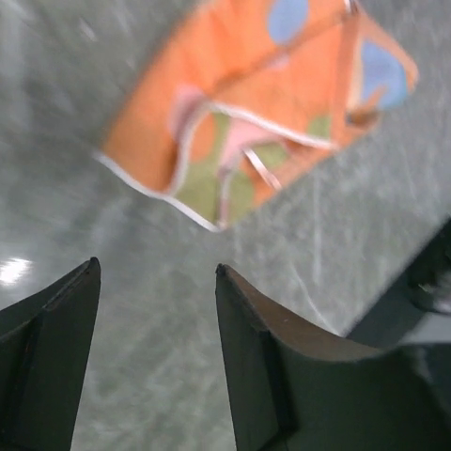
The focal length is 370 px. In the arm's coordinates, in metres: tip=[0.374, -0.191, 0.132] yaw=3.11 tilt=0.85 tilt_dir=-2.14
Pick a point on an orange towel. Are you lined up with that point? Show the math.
Orange towel: at (261, 86)
Spot straight below the gripper: (76, 226)
Gap right in the picture ~ 0.130 m
Gap up in the picture ~ 0.098 m
Picture right, in the arm's axes = (cos(yaw), sin(yaw)) = (cos(3.11), sin(3.11)) = (-1.000, 0.032)
Picture up, in the arm's axes = (-sin(yaw), cos(yaw)) = (-0.032, -1.000)
Move = gap right * picture right + gap up * picture up = 0.130 * (-1.000, 0.032) + 0.098 * (-0.032, -1.000) = (-0.133, -0.094) m
Target = tip + move = (0.374, -0.191) + (-0.133, -0.094) = (0.241, -0.285) m
Distance to move = sqrt((-0.133)**2 + (-0.094)**2) = 0.163 m
Lined up (within 0.02 m)? 0.163 >= 0.02, so no
